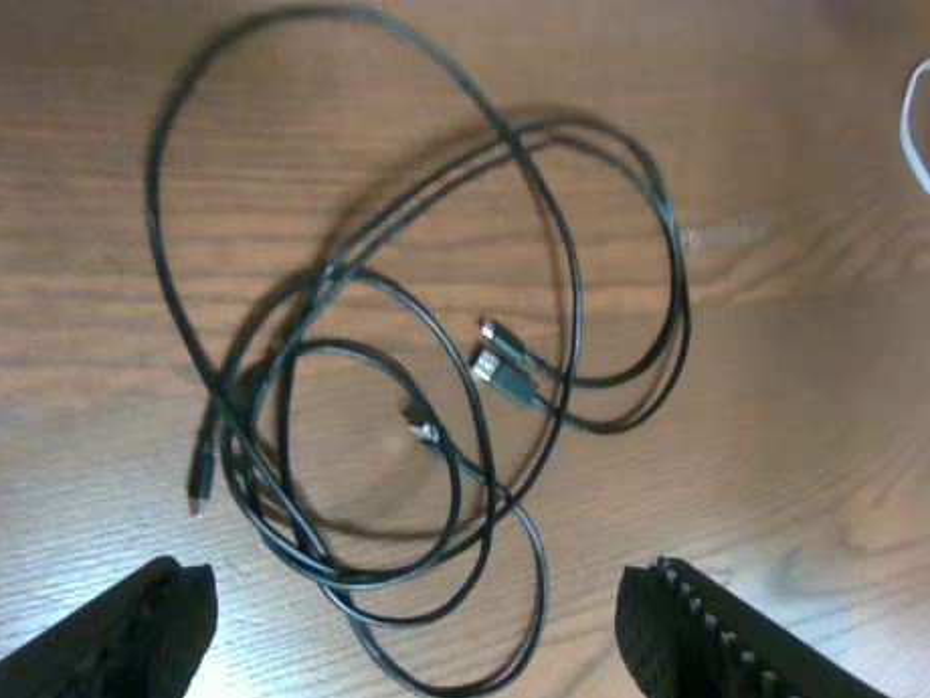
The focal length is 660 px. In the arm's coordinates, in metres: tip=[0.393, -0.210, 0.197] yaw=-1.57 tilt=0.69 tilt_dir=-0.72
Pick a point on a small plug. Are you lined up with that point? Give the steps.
Small plug: at (498, 371)
Going straight down, the gripper lands at: (180, 461)
Offset right in the image ~ 0.155 m
Offset up in the image ~ 0.041 m
Image right, in the arm's axes = (cos(yaw), sin(yaw)) = (cos(-1.57), sin(-1.57)) = (0.001, -1.000)
Image up, in the arm's axes = (-sin(yaw), cos(yaw)) = (1.000, 0.001)
Move = offset right * image right + offset up * image up = 0.155 * (0.001, -1.000) + 0.041 * (1.000, 0.001) = (0.041, -0.155) m
Target = tip + move = (0.393, -0.210) + (0.041, -0.155) = (0.434, -0.365) m
Length of the move = sqrt(0.041**2 + (-0.155)**2) = 0.160 m
Lined up (within 0.02 m)? 0.160 >= 0.02, so no
